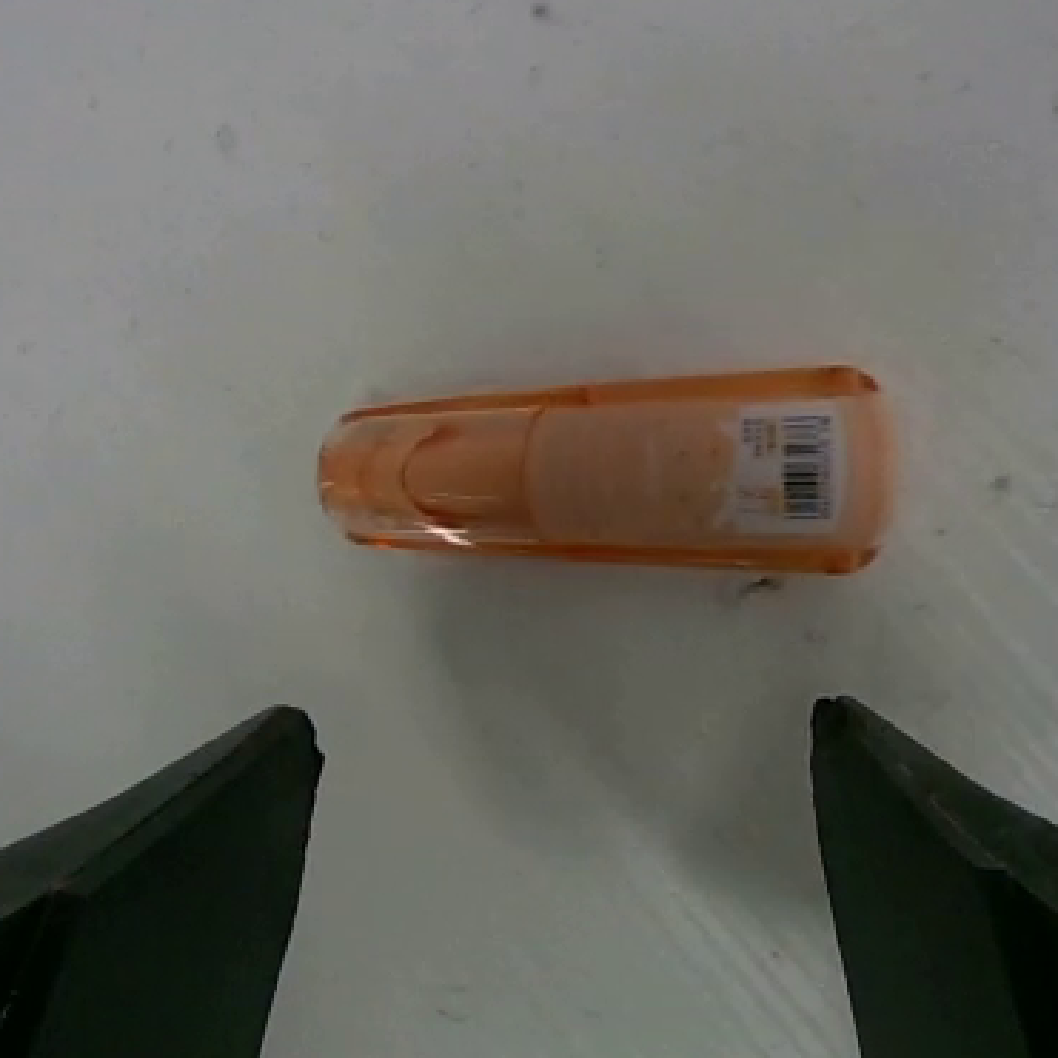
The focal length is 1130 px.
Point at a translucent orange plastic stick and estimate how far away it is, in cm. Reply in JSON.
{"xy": [725, 471], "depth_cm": 14.5}
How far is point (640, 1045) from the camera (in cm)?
17.3
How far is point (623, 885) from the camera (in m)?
0.171
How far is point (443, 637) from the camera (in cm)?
17.6
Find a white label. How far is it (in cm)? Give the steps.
Pixel: (788, 443)
Edge pixels: (789, 403), (789, 534)
Size in the image = 534 − 403 = 131 px
Real size ≈ 1.7 cm
Distance from the camera = focal length × real size ÷ size in the image = 1130 × 1.7 ÷ 131 = 14.7 cm
